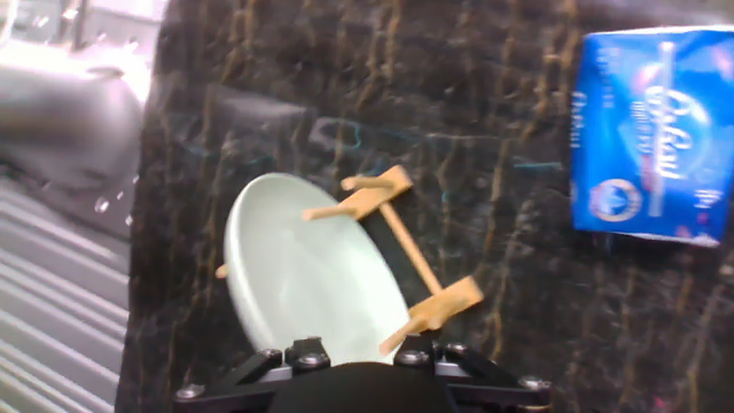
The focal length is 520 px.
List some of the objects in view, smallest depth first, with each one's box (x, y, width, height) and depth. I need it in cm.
blue plastic packet: [571, 26, 163, 221]; 34.7 cm
white plate: [225, 173, 183, 192]; 38.7 cm
wooden plate stand: [303, 165, 180, 191]; 45.9 cm
metal sink: [0, 0, 159, 413]; 49.2 cm

